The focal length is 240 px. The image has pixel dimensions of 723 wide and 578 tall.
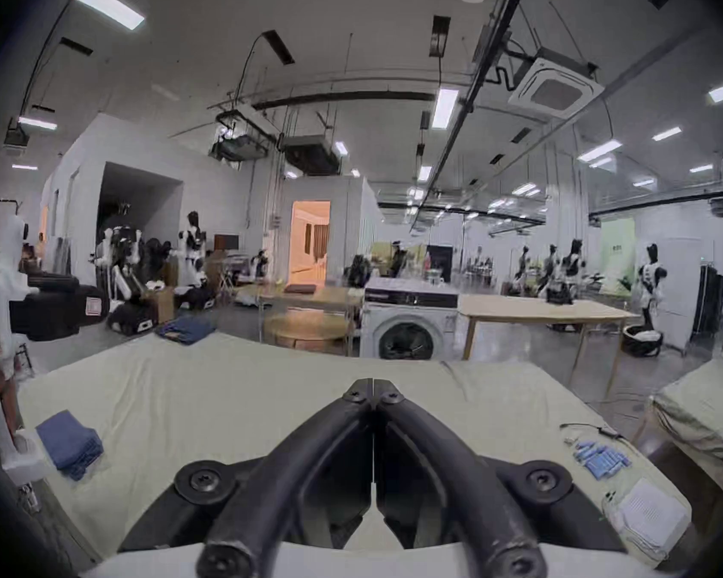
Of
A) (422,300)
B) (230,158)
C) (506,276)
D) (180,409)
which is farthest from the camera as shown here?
(506,276)

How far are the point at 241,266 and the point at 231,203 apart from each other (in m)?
2.112

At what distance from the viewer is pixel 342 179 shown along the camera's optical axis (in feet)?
20.452

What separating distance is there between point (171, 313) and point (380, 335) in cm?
299.7

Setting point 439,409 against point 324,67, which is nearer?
point 439,409

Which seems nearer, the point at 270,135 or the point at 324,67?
the point at 324,67

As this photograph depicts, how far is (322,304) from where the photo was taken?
1.596m

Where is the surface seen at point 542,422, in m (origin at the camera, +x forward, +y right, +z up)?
(0.558, 0.569, -0.438)

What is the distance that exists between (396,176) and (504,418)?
8.393 m

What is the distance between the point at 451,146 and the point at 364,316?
17.263ft

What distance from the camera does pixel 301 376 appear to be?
0.899 meters

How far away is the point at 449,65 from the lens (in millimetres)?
2628

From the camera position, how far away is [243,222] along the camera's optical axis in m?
5.922

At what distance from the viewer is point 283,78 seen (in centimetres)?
334.7

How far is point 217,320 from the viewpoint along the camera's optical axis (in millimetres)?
3066

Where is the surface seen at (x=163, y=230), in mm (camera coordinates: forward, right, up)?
(4001, -4261, 1169)

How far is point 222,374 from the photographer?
79.9 centimetres

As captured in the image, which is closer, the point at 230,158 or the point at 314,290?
the point at 314,290

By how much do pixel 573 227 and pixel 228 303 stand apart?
808.5 centimetres

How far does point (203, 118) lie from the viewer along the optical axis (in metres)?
4.014

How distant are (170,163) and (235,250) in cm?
262.4

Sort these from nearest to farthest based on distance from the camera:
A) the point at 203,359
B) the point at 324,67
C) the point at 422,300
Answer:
the point at 203,359
the point at 422,300
the point at 324,67

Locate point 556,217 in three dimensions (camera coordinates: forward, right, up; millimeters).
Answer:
(4800, 5077, 1805)
